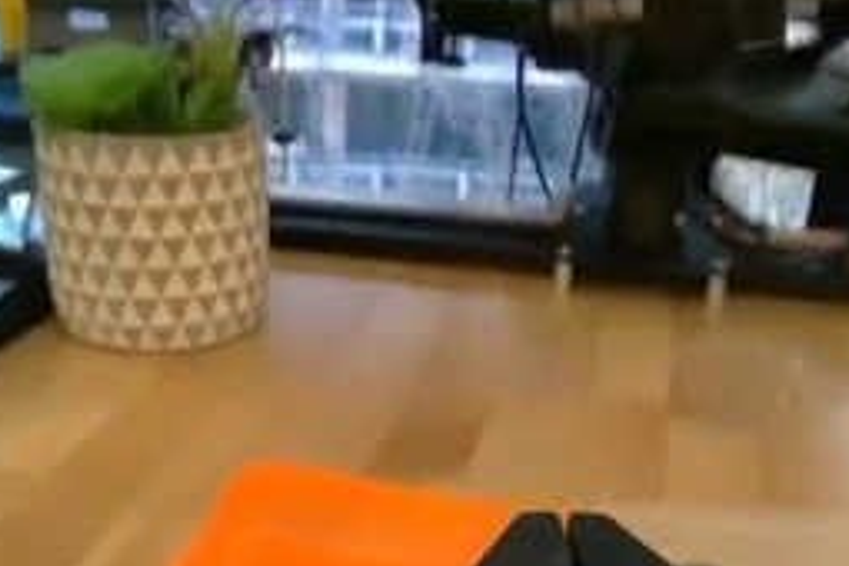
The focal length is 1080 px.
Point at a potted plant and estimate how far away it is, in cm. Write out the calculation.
Position in the image: (148, 138)
Edge pixels: (135, 44), (175, 348)
Apparent size = sqrt((175 - 135)^2 + (348 - 44)^2) = 307 px
True size ≈ 17.4 cm
Depth = focal length * true size / apparent size = 1080 * 17.4 / 307 = 61.2 cm
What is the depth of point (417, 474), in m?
0.52
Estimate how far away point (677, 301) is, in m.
0.75
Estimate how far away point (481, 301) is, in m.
0.74
